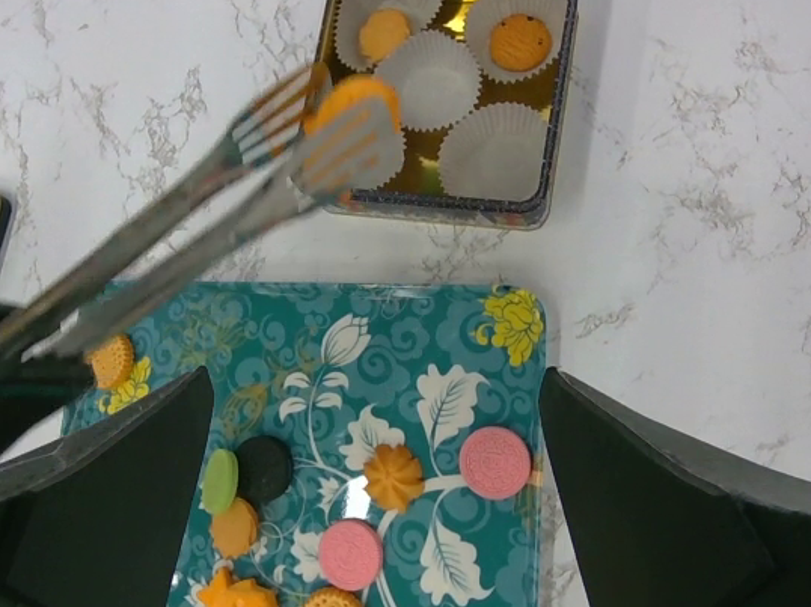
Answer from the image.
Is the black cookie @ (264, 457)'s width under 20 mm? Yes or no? no
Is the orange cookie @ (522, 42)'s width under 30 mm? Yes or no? no
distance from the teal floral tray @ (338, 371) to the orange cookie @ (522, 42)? 262 mm
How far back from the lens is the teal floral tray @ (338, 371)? 419 mm
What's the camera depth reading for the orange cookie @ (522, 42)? 404 mm
